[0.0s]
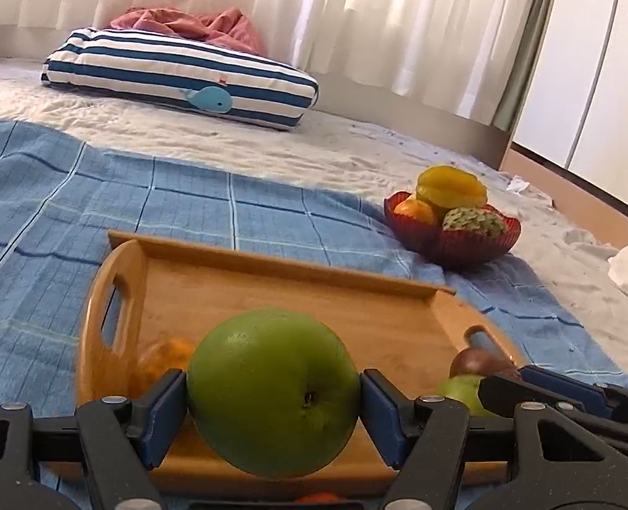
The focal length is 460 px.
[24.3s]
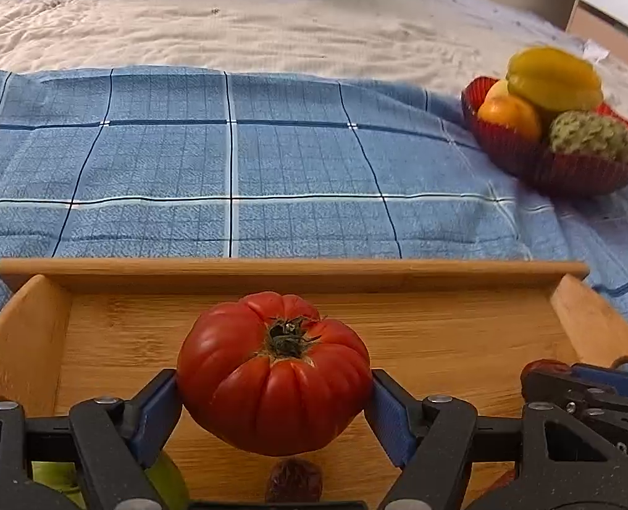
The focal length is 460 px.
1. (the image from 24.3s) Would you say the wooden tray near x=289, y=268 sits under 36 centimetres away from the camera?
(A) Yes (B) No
A
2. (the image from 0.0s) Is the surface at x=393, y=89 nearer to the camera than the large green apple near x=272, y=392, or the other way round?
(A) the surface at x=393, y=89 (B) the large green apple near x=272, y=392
B
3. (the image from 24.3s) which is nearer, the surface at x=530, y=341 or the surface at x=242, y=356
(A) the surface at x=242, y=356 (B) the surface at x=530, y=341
A
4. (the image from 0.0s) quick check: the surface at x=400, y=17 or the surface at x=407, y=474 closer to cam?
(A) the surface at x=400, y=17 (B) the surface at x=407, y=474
B
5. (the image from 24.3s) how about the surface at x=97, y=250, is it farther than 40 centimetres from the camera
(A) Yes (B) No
B
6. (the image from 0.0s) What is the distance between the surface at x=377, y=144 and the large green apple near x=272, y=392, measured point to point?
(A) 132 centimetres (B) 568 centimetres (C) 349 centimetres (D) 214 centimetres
A
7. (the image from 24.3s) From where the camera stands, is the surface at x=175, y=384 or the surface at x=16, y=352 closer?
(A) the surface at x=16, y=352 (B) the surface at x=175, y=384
B
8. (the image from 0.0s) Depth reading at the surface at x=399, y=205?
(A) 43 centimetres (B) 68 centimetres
B
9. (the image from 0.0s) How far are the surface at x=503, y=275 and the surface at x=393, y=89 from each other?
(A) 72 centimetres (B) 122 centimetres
B
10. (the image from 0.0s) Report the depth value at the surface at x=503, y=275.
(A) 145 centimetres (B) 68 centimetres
B
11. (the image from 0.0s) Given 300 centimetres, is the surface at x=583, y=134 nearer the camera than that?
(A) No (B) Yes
B
